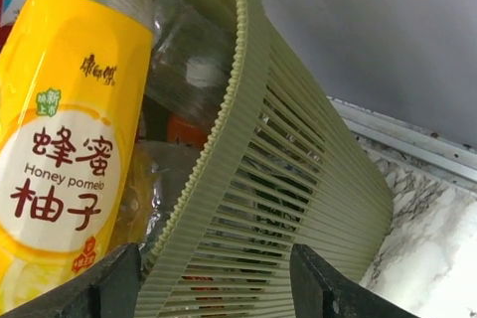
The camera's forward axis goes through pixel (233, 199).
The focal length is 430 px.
> Relative to the camera, what is the 3D location of the yellow bottle? Give three values in cm along the axes x right, y down, z forward.
(-8.0, 0.7, 16.6)
